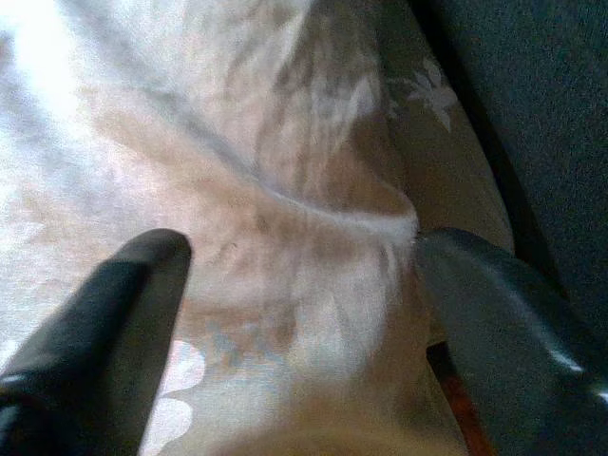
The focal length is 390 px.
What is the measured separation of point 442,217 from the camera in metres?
0.261

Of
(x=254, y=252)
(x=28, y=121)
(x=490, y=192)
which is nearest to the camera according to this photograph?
(x=254, y=252)

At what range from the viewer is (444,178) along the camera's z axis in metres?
0.271

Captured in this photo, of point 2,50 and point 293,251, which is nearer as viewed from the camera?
point 293,251

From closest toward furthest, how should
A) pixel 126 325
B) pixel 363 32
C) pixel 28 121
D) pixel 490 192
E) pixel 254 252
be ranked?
pixel 126 325 < pixel 254 252 < pixel 28 121 < pixel 363 32 < pixel 490 192

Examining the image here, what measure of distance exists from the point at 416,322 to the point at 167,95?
0.429 feet

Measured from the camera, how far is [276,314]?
12.9cm

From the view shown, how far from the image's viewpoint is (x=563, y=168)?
202mm

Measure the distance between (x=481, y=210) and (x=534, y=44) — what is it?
0.114 metres

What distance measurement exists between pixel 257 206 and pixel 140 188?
46mm

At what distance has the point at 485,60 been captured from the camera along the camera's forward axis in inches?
9.38

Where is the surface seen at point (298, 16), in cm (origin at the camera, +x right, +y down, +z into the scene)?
(-0.1, -9.0, 16.6)

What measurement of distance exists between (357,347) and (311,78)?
10.7 centimetres

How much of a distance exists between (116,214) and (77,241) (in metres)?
0.018

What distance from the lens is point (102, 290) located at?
0.066 m

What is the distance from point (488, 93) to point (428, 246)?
0.628 feet

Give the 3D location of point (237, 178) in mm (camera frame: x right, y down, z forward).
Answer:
(-24, -16, 141)

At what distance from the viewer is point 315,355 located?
12.4 centimetres

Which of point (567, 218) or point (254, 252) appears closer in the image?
point (254, 252)

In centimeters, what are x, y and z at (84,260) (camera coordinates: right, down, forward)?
(-8.0, 1.4, 14.0)

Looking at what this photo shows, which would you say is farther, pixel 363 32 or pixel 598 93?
pixel 363 32

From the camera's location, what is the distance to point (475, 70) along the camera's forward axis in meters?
0.253

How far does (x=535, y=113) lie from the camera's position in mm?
210
